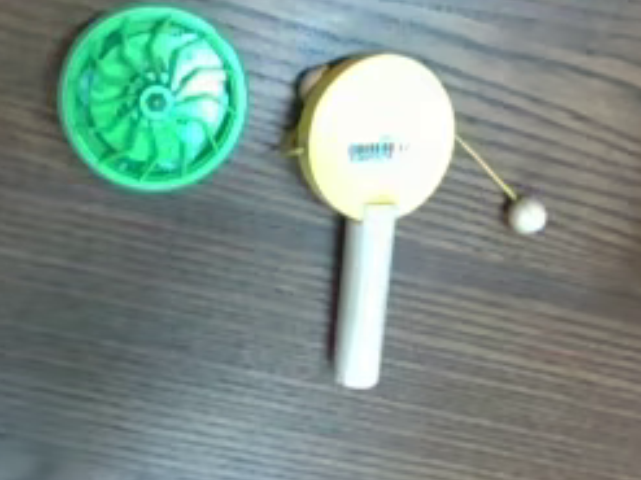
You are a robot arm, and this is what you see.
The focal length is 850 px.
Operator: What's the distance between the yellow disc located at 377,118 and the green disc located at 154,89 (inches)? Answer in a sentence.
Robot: The real-world distance between the yellow disc located at 377,118 and the green disc located at 154,89 is approximately 2.6in.
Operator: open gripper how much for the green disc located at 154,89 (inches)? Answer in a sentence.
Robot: The green disc located at 154,89 is approximately 2.0in in width.
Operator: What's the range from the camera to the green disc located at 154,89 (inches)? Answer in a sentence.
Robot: The distance from the camera to the green disc located at 154,89 comes out to 9.1in.
